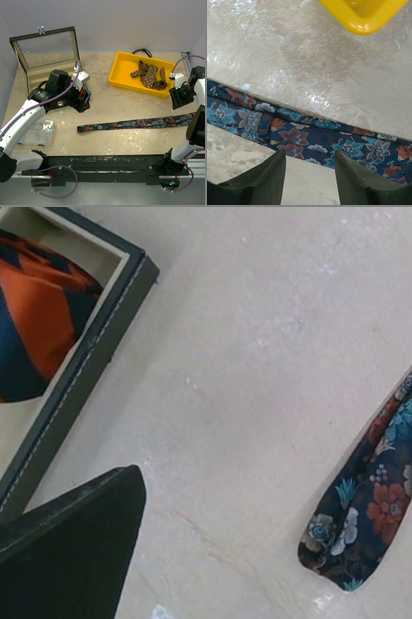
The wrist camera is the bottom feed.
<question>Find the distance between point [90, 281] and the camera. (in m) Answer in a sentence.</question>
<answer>The depth is 0.30 m.</answer>
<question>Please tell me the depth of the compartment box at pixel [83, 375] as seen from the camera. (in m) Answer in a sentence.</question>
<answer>It's roughly 0.31 m from the lens.</answer>
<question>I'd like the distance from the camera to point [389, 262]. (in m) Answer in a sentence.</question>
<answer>That's 0.32 m.</answer>
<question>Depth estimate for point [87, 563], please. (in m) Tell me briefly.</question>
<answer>0.12 m or so.</answer>
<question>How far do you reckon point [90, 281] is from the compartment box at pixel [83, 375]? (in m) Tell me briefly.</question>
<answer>Roughly 0.05 m.</answer>
